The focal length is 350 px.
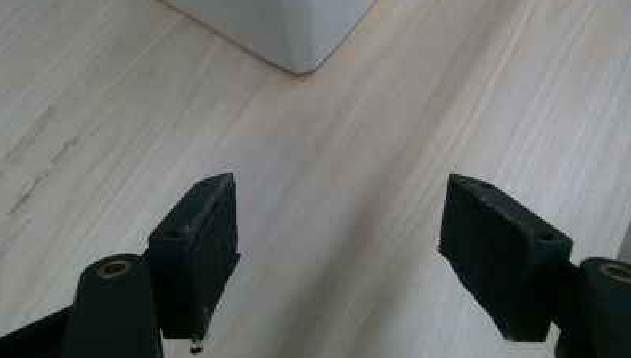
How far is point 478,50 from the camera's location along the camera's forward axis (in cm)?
19.1

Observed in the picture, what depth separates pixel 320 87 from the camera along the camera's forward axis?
190 mm

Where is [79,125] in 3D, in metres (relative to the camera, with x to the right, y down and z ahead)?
(-0.134, -0.030, 0.193)

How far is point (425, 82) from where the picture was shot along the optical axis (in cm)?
18.7

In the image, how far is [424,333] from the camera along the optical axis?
0.153 meters

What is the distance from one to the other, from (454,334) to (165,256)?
0.443ft

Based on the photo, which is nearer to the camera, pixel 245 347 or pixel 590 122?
pixel 245 347

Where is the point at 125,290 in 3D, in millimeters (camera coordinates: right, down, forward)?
(-34, 20, 61)

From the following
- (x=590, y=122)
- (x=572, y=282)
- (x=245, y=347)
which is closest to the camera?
(x=572, y=282)

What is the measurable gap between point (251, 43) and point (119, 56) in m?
0.087

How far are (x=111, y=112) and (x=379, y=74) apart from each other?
153mm

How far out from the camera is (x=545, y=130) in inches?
6.93

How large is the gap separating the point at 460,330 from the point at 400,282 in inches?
1.27

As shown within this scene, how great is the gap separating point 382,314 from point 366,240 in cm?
3.3

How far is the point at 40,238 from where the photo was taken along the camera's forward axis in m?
0.176

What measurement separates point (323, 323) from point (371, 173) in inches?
2.92

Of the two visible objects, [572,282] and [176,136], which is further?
[176,136]

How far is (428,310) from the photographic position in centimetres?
15.6

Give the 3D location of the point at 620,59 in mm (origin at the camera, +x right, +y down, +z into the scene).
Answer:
(162, -63, 185)

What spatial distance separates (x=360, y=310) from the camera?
15.7cm

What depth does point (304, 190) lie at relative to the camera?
0.174 m

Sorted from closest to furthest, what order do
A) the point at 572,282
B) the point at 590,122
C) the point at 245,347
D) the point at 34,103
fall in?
1. the point at 572,282
2. the point at 245,347
3. the point at 590,122
4. the point at 34,103

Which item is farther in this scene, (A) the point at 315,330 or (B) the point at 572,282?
(A) the point at 315,330
